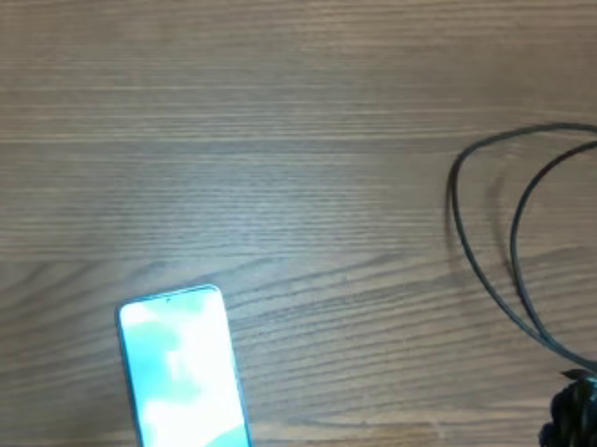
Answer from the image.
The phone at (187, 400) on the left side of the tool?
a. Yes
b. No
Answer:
a
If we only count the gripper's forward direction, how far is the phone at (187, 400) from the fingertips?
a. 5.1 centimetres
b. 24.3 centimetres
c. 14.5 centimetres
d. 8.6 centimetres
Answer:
b
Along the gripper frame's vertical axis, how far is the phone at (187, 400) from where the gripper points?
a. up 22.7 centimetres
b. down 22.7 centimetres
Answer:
b
